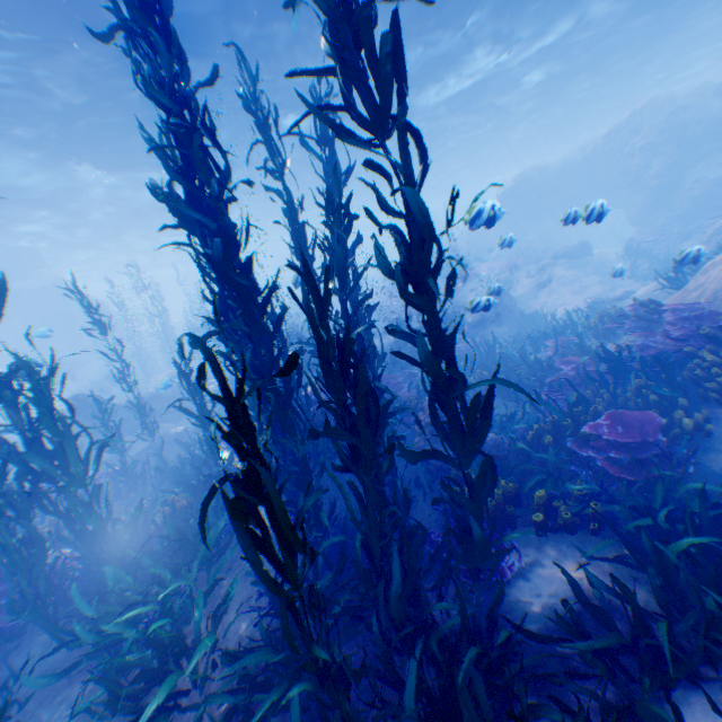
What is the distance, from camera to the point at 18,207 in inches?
811

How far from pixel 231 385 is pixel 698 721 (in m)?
19.3

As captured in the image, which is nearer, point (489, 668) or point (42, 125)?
point (489, 668)

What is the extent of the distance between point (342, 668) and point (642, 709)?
242 centimetres

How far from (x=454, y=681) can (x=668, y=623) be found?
1.81 m

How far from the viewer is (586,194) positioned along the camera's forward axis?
26672mm

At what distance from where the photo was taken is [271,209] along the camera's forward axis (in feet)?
120

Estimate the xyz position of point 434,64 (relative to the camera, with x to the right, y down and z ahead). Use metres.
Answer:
(3.46, -13.88, 16.92)

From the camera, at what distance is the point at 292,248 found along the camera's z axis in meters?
6.43

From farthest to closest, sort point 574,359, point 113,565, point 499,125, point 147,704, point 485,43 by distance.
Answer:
1. point 499,125
2. point 485,43
3. point 574,359
4. point 113,565
5. point 147,704

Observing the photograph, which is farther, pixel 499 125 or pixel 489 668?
pixel 499 125

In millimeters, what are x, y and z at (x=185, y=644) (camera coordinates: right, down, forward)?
(-2014, 3257, 4145)

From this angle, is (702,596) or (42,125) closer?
(702,596)

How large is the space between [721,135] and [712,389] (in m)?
23.2

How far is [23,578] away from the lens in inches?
200

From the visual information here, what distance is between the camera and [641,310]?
9023 mm

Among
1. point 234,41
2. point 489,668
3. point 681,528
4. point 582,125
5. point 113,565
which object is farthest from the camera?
point 582,125

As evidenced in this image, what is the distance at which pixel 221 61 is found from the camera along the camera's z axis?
42.4 ft

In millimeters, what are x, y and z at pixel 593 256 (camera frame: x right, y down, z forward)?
(13743, -6156, 21297)

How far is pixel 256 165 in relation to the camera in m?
23.7

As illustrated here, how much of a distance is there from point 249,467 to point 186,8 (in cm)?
1407

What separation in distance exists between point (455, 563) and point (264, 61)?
1714cm

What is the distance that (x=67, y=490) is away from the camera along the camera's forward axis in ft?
18.3
